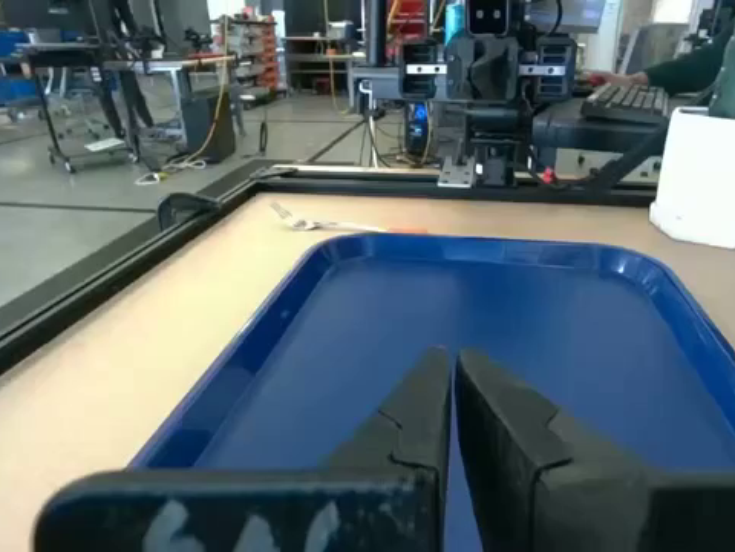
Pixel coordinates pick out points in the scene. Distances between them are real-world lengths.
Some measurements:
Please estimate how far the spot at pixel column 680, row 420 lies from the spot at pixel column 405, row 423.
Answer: 34.3cm
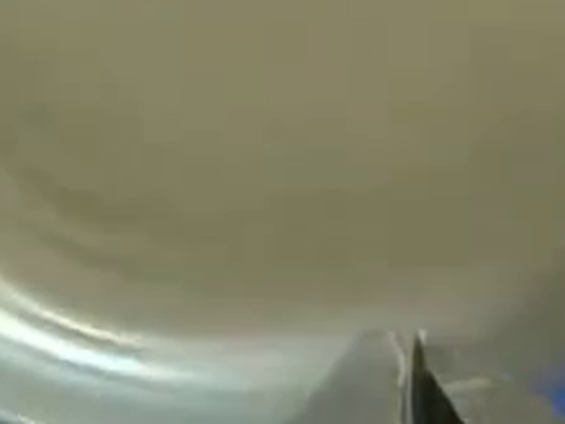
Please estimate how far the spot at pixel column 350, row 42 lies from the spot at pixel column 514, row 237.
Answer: 6.0cm
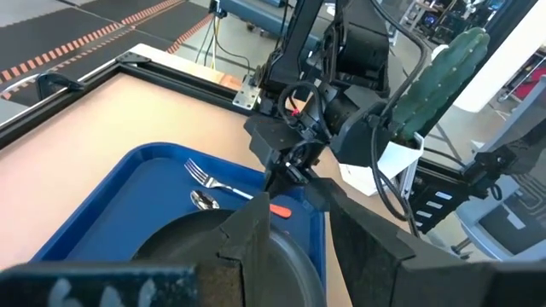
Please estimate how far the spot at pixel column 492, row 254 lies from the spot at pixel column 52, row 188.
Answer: 174.0cm
